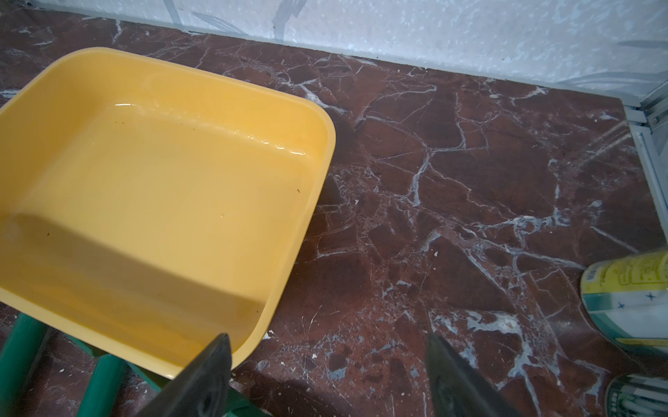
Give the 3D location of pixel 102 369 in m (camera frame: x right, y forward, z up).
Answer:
(-0.192, 0.201, -0.128)

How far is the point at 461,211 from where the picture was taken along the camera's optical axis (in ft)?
0.908

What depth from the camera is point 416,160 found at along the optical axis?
30.4 centimetres

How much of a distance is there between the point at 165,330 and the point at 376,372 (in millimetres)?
205

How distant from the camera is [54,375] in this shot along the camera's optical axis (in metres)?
0.221

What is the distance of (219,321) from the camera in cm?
23.1

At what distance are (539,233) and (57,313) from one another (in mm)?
453

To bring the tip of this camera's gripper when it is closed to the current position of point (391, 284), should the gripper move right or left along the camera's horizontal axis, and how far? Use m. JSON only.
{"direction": "right", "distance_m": 0.068}

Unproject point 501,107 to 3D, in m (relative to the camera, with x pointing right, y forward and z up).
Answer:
(0.251, 0.335, 0.137)

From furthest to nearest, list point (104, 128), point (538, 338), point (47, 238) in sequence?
1. point (104, 128)
2. point (47, 238)
3. point (538, 338)

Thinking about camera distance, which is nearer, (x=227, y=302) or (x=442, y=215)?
(x=227, y=302)

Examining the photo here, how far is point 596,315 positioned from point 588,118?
258 mm

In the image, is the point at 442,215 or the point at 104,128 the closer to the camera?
the point at 442,215

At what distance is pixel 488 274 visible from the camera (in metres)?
0.250

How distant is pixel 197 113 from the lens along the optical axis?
1.044 ft

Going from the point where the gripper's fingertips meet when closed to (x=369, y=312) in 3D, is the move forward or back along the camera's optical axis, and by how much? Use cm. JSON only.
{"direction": "forward", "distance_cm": 14.2}

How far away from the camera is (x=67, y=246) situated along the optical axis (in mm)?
259

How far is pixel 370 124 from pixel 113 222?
33.5 centimetres

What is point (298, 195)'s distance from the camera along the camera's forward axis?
28.3 centimetres

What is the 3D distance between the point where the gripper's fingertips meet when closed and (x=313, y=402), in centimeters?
15.9

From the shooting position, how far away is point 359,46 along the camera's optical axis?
1.331ft

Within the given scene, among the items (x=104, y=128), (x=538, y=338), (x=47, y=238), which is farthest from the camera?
(x=104, y=128)

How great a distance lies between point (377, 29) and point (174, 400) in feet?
1.530

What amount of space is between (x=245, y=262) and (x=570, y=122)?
0.461 m

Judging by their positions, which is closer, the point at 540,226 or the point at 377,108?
the point at 540,226

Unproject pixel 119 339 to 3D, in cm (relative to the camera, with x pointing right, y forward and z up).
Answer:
(-15.1, 17.2, -8.8)

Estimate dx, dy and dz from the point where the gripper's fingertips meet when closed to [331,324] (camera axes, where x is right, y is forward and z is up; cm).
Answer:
(0.4, 13.8, -5.5)
